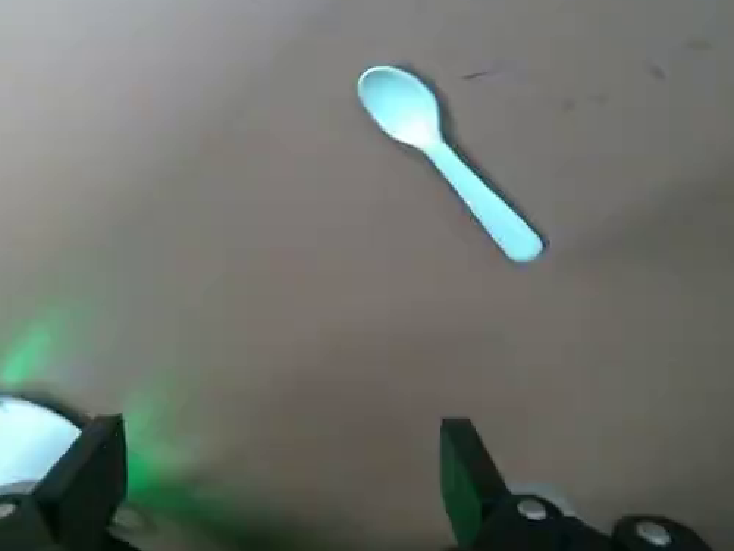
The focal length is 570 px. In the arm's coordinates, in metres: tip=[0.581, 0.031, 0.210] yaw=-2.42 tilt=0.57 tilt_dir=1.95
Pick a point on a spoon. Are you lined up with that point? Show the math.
Spoon: pixel (397, 99)
Spot straight below the gripper: (379, 109)
Offset right in the image ≈ 0.009 m
Offset up in the image ≈ 0.007 m
Image right, in the arm's axes = (cos(yaw), sin(yaw)) = (cos(-2.42), sin(-2.42)) = (-0.751, -0.661)
Image up, in the arm's axes = (-sin(yaw), cos(yaw)) = (0.661, -0.751)
Move = offset right × image right + offset up × image up = 0.009 × (-0.751, -0.661) + 0.007 × (0.661, -0.751) = (-0.002, -0.011) m
Target = tip + move = (0.581, 0.031) + (-0.002, -0.011) = (0.579, 0.020) m
Distance to move = √((-0.002)² + (-0.011)²) = 0.011 m
Lined up (within 0.02 m)? 0.011 < 0.02, so yes
